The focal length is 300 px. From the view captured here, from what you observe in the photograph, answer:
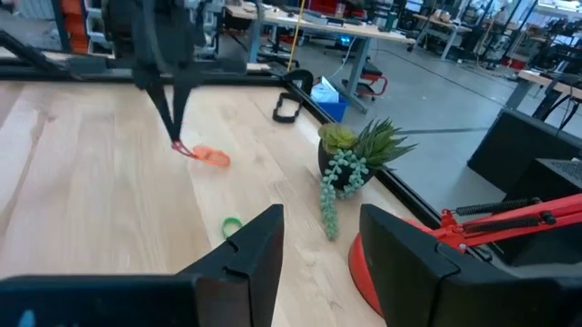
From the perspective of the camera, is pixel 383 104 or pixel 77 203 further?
pixel 383 104

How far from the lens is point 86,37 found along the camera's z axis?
6.604 feet

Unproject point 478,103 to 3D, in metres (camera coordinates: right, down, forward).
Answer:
(2.552, -0.853, 4.005)

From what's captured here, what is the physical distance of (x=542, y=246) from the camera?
61.18 inches

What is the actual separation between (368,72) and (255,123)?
2942 millimetres

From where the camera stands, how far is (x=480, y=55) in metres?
5.347

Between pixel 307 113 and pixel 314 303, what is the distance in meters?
0.451

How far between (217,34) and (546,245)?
7.896ft

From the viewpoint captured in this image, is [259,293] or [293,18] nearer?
[259,293]

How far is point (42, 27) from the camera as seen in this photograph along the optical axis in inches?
83.11

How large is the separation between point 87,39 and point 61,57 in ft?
5.806

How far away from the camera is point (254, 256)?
0.216ft

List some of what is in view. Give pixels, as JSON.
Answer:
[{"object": "orange band", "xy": [211, 156]}]

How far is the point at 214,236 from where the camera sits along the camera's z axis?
0.335 m

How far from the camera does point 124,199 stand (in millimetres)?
356

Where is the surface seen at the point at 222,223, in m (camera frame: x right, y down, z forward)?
(-0.084, 0.071, 0.354)

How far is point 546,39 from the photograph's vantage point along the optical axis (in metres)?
4.734

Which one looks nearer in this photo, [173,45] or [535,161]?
[173,45]
